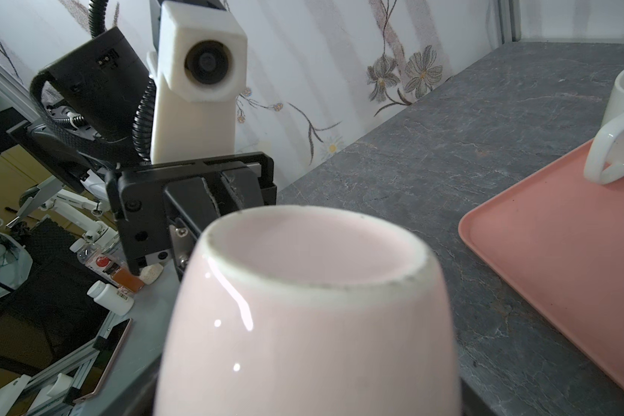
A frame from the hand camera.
If rows were numbered upward starting from the bottom edge, which of the handle located at (592, 169) or the mug located at (357, 347) would be in a lower-numbered row? the mug
A robot reported the mug located at (357, 347) as the more distant object compared with the handle located at (592, 169). Was that report accurate? no
Cutting the photo along a vertical line between the handle located at (592, 169) and the mug located at (357, 347), which half, left or right, would the handle located at (592, 169) end up in? right
Of the statements the handle located at (592, 169) is nearer or the mug located at (357, 347) is nearer, regarding closeness to the lens, which one is an error? the handle is nearer
Were the wrist camera rolled upside down about its lens axis, would the mug located at (357, 347) show up to the left or right of the handle located at (592, 169)? right
